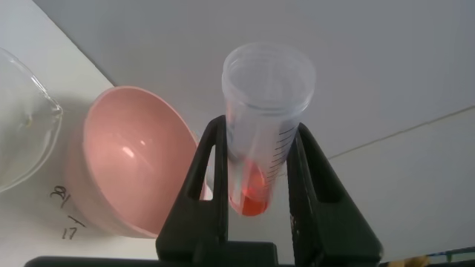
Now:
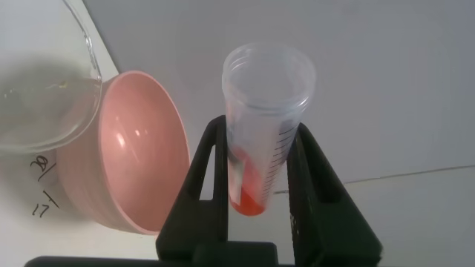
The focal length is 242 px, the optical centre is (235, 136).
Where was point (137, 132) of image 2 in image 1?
[143, 142]
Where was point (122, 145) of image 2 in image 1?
[132, 156]
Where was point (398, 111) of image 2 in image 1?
[416, 45]
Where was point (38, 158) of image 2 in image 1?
[56, 188]
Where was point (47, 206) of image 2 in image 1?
[74, 228]
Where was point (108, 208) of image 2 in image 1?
[114, 220]
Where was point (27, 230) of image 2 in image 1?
[61, 251]
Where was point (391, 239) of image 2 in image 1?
[449, 188]
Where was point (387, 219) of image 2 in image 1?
[437, 168]
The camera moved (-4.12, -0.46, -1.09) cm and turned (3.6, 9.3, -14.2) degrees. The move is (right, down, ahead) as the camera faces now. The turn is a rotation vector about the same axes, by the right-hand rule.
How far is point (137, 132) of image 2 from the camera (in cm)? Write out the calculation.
In image 1: (143, 142)
Lens distortion: small
Corrected for the turn = (143, 142) rotated by (-3.6, -9.3, 14.2) degrees = (94, 128)
Shift in x = 94 − 137 = -43 px
Pixels from centre = 94 − 235 = -141 px
Depth = (focal length × move right − pixels from centre × move ahead) ÷ shift = (242 × (-4.12) − (-141) × (-1.09)) ÷ (-43) = (-997.04 − 153.69) ÷ (-43) = -1150.73 ÷ (-43) = 26.8 cm
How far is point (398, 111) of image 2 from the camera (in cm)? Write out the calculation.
In image 1: (416, 45)
Lens distortion: small
Corrected for the turn = (416, 45) rotated by (-3.6, -9.3, 14.2) degrees = (372, 107)
Shift in x = 372 − 398 = -26 px
Pixels from centre = 372 − 235 = 137 px
Depth = (focal length × move right − pixels from centre × move ahead) ÷ shift = (242 × (-4.12) − 137 × (-1.09)) ÷ (-26) = (-997.04 − (-149.33)) ÷ (-26) = -847.71 ÷ (-26) = 32.6 cm
